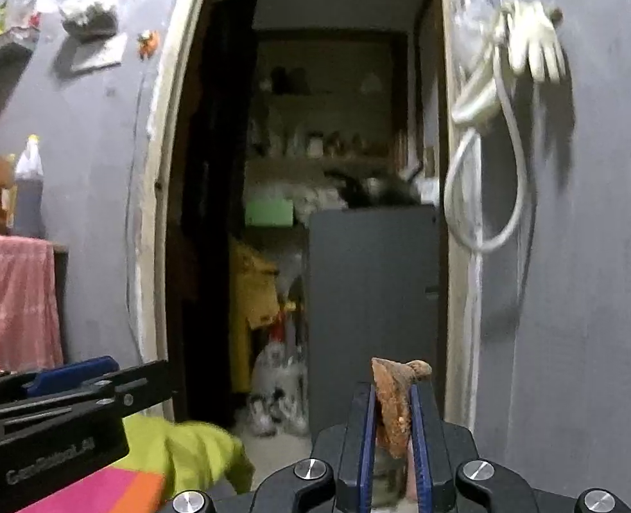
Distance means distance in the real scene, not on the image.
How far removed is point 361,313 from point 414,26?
5.835ft

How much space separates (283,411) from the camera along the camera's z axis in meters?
1.529

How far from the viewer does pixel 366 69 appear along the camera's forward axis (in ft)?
6.928

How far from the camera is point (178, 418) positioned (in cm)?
89.5

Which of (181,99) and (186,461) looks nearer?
(186,461)

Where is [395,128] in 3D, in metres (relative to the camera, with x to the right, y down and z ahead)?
(0.414, -0.708, 2.056)

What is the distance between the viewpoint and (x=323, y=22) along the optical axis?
6.702 feet

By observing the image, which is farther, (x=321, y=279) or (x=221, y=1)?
(x=221, y=1)

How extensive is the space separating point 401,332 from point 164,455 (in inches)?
37.94

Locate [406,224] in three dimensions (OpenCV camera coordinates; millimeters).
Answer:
(277, -101, 1186)

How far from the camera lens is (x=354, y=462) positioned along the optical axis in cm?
7.9

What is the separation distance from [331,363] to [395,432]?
3.565 ft

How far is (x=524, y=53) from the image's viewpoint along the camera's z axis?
54.0cm

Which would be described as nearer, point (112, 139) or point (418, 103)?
point (112, 139)

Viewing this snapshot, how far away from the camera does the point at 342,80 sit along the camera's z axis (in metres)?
2.122

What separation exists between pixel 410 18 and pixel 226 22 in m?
1.026

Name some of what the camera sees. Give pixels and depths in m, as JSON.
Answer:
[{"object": "orange-brown scrap", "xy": [394, 402], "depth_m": 0.110}]

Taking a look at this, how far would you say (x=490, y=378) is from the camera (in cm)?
78.4
